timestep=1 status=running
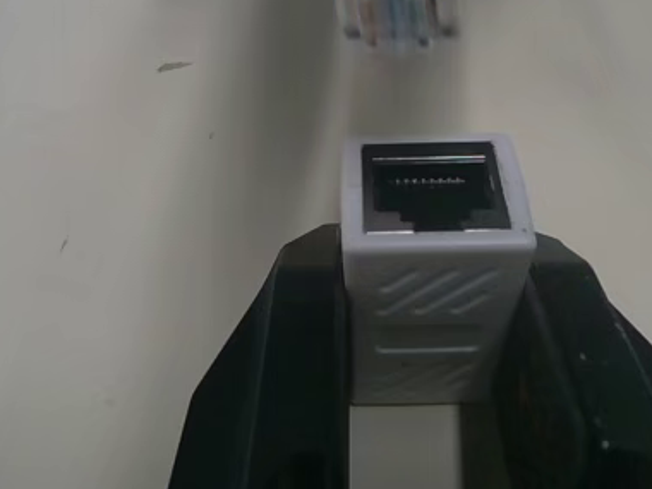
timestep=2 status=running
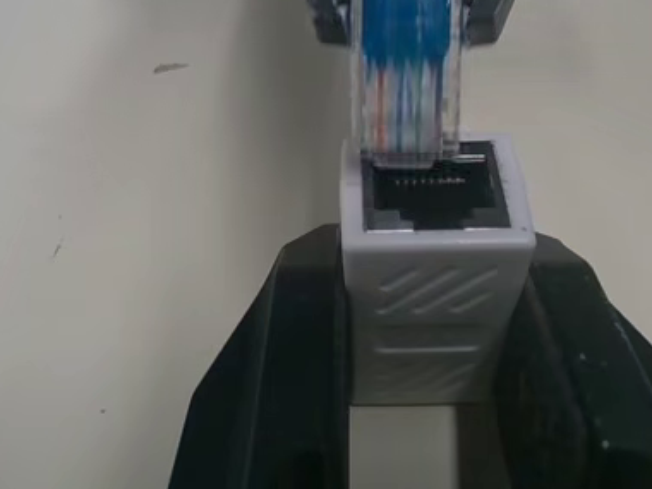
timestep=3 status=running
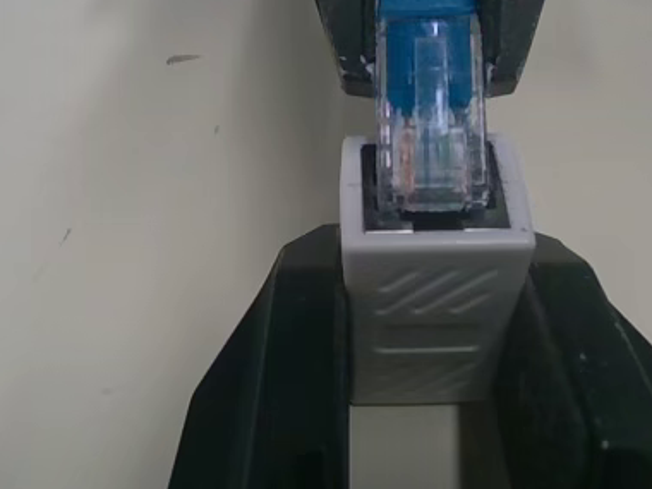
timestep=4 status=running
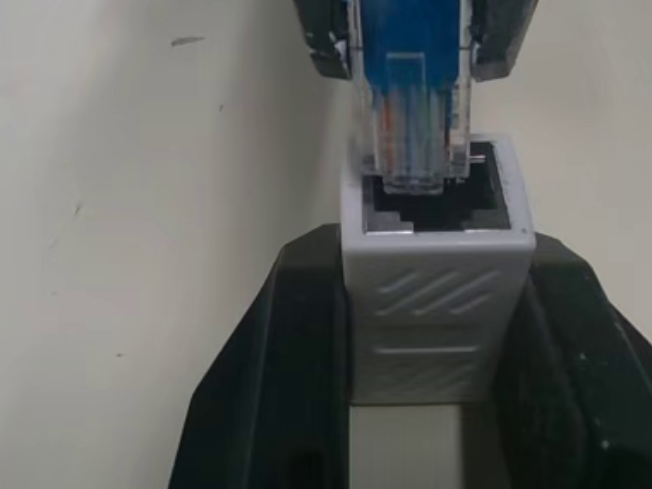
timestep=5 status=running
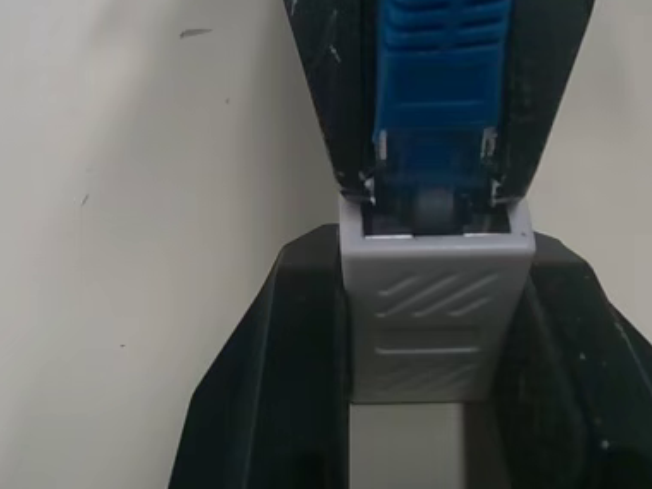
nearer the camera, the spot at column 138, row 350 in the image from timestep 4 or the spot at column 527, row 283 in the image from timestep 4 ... The spot at column 527, row 283 in the image from timestep 4
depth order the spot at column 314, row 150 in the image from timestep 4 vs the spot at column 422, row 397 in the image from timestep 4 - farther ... The spot at column 314, row 150 in the image from timestep 4
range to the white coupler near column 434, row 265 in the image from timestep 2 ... 7.1 cm
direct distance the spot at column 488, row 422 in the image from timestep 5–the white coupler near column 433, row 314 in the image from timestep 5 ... 2.4 cm
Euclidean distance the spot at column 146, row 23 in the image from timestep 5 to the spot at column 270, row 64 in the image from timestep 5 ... 3.2 cm
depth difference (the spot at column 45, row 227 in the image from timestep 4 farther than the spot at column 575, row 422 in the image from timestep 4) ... 5.8 cm
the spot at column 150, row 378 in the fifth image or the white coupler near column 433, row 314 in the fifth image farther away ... The spot at column 150, row 378 in the fifth image
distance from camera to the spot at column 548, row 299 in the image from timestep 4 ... 7.2 cm
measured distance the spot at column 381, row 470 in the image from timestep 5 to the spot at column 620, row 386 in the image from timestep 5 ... 3.8 cm
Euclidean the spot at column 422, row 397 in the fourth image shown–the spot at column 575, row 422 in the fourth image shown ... 3.2 cm
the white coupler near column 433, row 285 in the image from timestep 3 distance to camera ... 7.4 cm
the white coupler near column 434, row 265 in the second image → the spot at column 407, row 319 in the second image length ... 1.0 cm
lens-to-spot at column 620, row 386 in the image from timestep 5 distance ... 6.2 cm
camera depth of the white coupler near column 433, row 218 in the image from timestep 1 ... 7.3 cm
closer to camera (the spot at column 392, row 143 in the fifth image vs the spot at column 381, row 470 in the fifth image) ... The spot at column 392, row 143 in the fifth image
